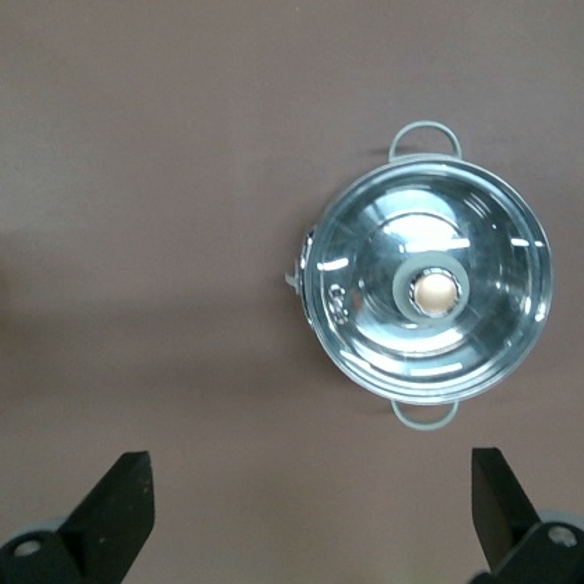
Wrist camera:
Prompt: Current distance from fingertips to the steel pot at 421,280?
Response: The fingertips are 31.7 centimetres from the steel pot at 421,280.

